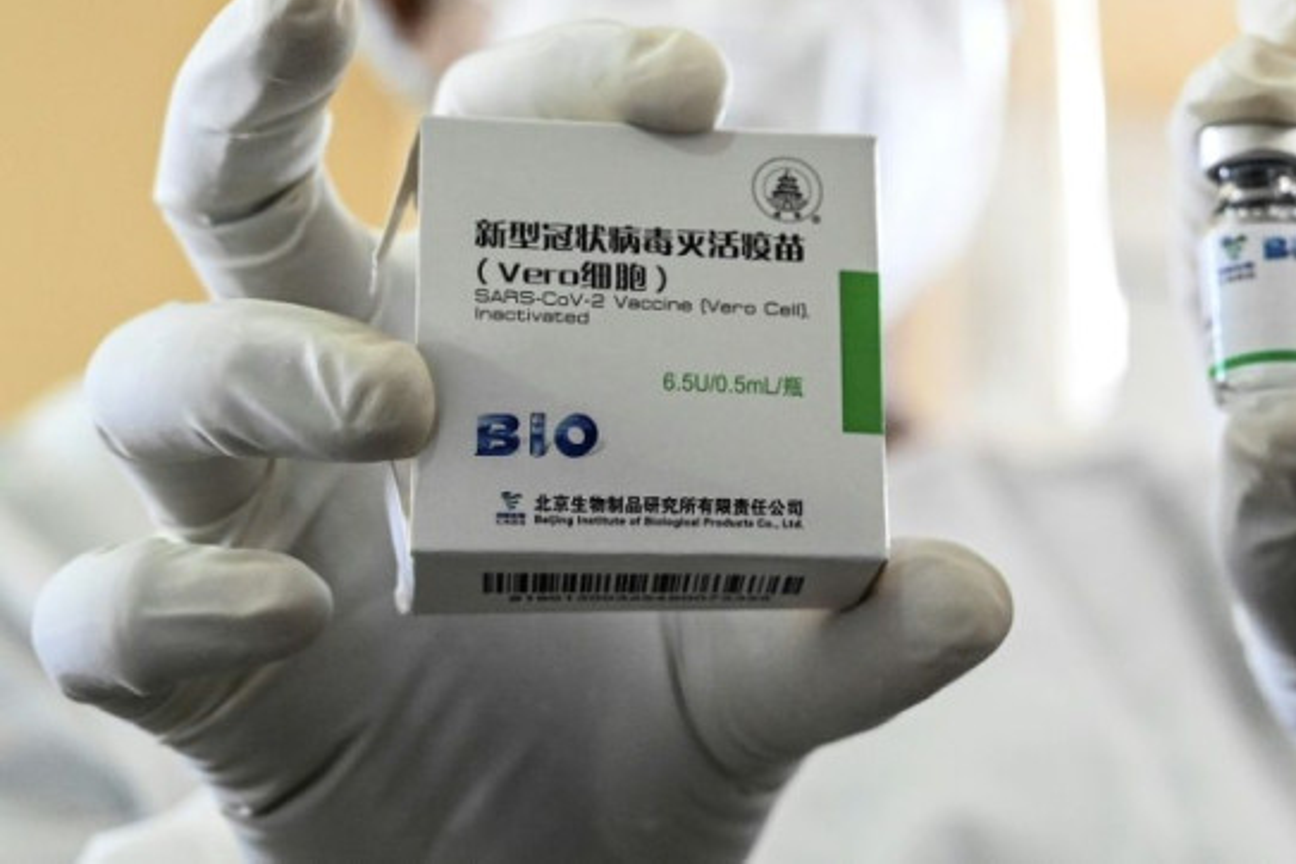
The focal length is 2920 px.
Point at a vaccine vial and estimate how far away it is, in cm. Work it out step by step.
Position in the image: (1263, 268)
Endpoints: (1251, 125), (1273, 395)
Size in the image = √((1273 − 1251)² + (395 − 125)²) = 271 px
Actual size ≈ 3.6 cm
Depth = focal length × actual size ÷ size in the image = 2920 × 3.6 ÷ 271 = 38.8 cm
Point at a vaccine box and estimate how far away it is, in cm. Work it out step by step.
Position in the image: (648, 371)
Endpoints: (638, 132), (652, 605)
Size in the image = √((652 − 638)² + (605 − 132)²) = 473 px
Actual size ≈ 5.8 cm
Depth = focal length × actual size ÷ size in the image = 2920 × 5.8 ÷ 473 = 35.8 cm
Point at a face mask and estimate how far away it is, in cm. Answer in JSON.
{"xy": [815, 32], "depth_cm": 63.6}
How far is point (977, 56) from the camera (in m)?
0.700
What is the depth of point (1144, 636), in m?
0.581
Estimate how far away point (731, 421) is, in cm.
36.2
